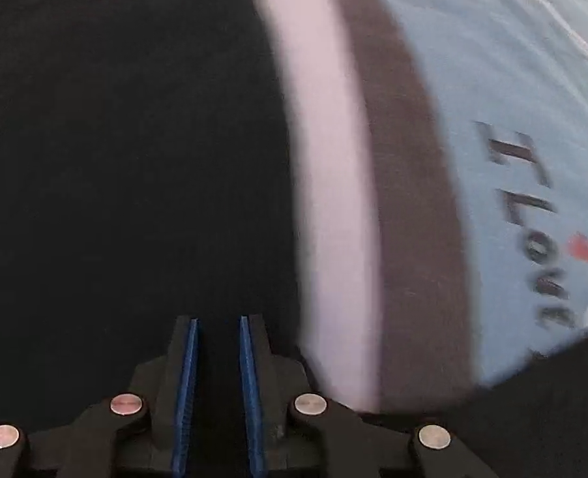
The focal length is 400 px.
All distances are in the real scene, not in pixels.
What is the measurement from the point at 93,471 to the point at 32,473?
0.016m

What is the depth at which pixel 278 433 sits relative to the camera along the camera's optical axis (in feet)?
0.242

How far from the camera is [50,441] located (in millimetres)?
63

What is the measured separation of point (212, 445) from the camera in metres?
0.109

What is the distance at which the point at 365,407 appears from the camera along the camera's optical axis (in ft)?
0.391

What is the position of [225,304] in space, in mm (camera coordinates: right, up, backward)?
(-22, -22, -129)

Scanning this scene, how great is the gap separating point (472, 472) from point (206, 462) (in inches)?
3.08

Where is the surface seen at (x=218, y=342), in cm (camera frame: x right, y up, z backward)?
(-2.3, -3.3, -12.3)

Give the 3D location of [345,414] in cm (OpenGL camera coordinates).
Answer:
(1.2, -3.6, -7.8)

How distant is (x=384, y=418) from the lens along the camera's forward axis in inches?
4.66

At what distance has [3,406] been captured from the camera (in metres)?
0.102

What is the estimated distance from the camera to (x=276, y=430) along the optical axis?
0.074 m

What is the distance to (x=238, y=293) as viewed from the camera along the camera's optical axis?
131 millimetres

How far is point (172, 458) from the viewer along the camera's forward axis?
0.215 ft
